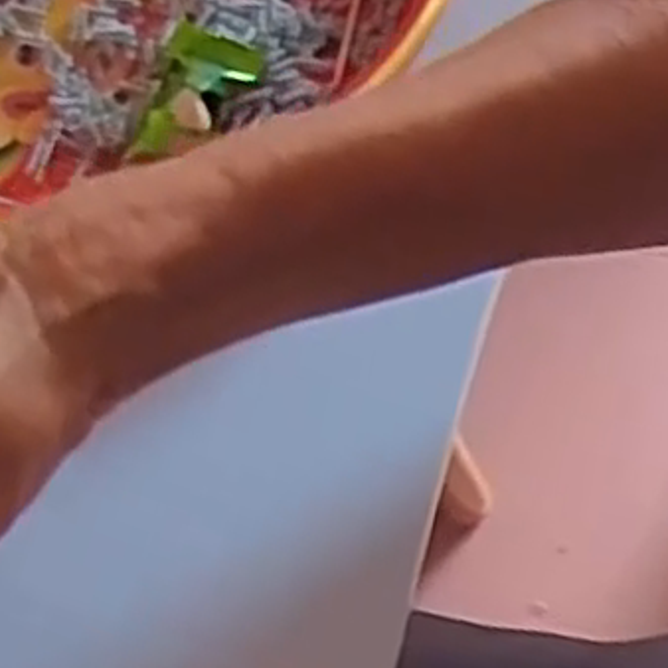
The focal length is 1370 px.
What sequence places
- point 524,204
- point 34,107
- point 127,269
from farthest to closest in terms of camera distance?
point 34,107 > point 524,204 > point 127,269

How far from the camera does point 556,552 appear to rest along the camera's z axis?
105.0 cm

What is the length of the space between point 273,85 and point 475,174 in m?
0.121

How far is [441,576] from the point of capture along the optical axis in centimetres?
106.5

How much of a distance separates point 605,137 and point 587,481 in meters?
0.804

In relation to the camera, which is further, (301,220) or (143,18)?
(143,18)

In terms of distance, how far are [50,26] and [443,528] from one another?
749 mm

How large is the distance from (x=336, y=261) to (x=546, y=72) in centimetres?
5.1

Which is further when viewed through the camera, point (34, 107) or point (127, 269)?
point (34, 107)

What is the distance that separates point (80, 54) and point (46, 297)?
0.166 m

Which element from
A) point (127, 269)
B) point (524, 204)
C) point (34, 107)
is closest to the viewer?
point (127, 269)

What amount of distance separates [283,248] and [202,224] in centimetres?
1.9

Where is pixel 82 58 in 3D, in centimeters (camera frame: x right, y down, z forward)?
(-6.9, -7.6, 36.8)

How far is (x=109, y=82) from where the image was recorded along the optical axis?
1.192 ft

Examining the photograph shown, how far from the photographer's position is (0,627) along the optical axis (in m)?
0.284

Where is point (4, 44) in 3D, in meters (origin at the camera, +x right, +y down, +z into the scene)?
(-0.092, -0.081, 0.373)

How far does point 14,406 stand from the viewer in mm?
215

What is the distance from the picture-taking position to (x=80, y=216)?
22.6 centimetres

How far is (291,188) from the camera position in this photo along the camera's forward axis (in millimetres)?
236

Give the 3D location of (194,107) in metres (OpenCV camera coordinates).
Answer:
(-0.035, -0.058, 0.344)

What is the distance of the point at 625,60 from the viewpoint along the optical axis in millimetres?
250

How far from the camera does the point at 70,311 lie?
22.1 cm
